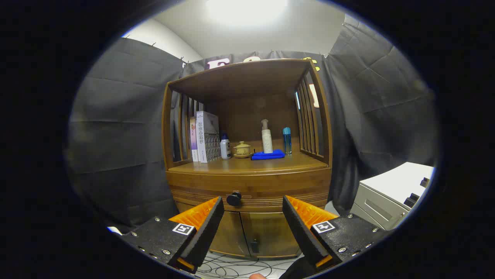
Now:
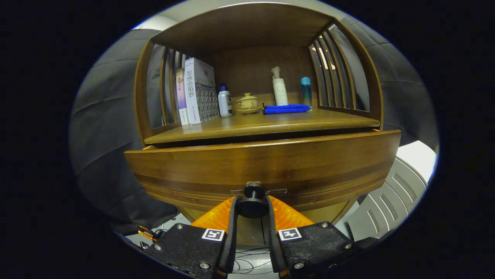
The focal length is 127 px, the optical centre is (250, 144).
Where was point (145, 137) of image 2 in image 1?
[168, 168]
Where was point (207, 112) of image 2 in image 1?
[212, 154]
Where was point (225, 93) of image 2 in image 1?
[225, 141]
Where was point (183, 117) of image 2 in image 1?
[194, 155]
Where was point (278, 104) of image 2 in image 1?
[264, 150]
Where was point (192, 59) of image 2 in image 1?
[201, 112]
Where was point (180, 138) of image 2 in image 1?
[192, 172]
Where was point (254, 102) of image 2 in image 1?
[246, 149]
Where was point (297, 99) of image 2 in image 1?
[282, 144]
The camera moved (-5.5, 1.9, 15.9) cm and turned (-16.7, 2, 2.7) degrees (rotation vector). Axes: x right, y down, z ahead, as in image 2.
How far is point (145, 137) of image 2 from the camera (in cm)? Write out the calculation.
Same point in image 1: (168, 168)
Lens distortion: too large to triangulate
Depth ≈ 22.8 cm
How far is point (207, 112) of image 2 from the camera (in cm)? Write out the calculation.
Same point in image 1: (212, 154)
Lens distortion: too large to triangulate
Depth ≈ 37.9 cm
